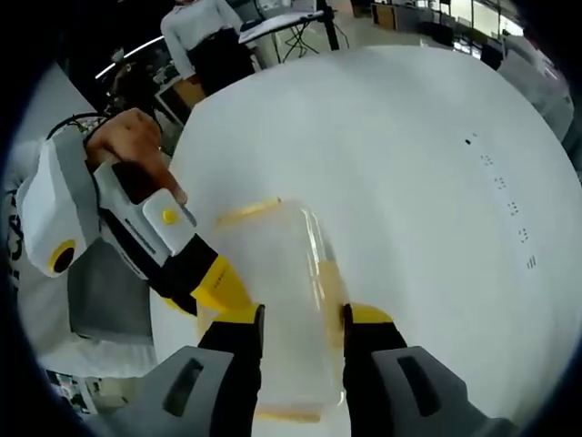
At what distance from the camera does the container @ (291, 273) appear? Roughly 20.7 cm
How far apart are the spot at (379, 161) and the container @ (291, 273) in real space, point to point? Roughly 17.7 cm
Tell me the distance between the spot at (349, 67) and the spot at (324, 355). Roughly 55.8 cm
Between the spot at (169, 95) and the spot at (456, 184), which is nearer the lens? The spot at (456, 184)
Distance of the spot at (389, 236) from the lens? Roughly 18.9 cm
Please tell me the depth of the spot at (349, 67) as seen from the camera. Roughly 35.2 cm
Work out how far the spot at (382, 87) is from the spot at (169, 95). Roughly 220.1 cm
